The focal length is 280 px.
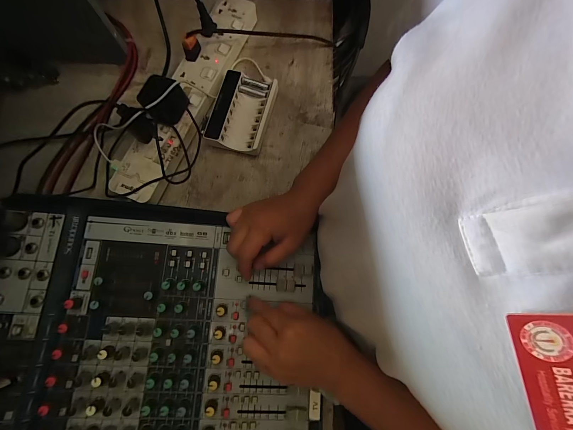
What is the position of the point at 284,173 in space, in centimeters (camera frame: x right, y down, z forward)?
(-0.4, -6.3, 42.8)

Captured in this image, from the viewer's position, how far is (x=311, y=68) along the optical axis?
0.48 meters

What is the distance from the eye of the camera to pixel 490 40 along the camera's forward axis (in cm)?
13.1

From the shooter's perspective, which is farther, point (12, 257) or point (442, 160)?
point (12, 257)

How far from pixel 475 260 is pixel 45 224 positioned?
0.40 m

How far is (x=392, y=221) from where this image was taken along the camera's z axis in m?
0.16

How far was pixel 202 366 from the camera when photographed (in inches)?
12.29

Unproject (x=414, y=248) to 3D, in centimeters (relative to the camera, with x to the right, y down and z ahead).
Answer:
(6.7, 1.8, 14.7)

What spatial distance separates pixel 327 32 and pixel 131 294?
51.2cm

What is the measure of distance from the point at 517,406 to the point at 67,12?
2.009ft

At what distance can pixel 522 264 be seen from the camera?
0.12 meters

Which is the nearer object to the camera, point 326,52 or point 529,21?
point 529,21

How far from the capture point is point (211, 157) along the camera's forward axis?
1.424 ft

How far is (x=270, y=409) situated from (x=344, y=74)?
60.4 centimetres

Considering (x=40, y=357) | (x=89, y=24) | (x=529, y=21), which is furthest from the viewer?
(x=89, y=24)

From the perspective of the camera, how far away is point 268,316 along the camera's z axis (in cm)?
28.8

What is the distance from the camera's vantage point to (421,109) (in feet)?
0.48

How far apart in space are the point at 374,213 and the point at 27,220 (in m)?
0.37

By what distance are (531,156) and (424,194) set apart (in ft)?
0.14

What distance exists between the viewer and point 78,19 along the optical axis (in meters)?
0.41

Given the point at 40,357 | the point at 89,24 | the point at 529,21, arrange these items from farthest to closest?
the point at 89,24
the point at 40,357
the point at 529,21

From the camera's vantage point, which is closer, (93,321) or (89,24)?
(93,321)

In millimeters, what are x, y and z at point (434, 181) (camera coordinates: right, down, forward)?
(74, -17, 141)
